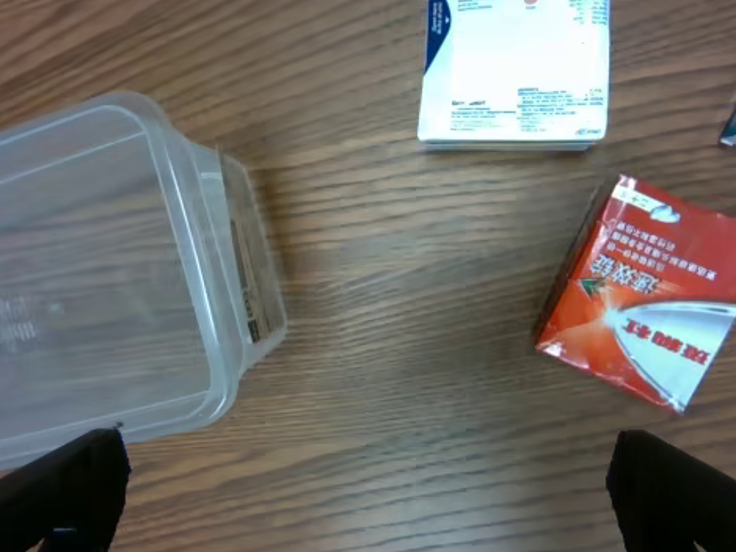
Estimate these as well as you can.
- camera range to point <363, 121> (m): 0.27
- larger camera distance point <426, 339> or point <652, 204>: point <426, 339>
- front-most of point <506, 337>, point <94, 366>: point <506, 337>
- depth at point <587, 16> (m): 0.21
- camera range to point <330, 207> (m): 0.28
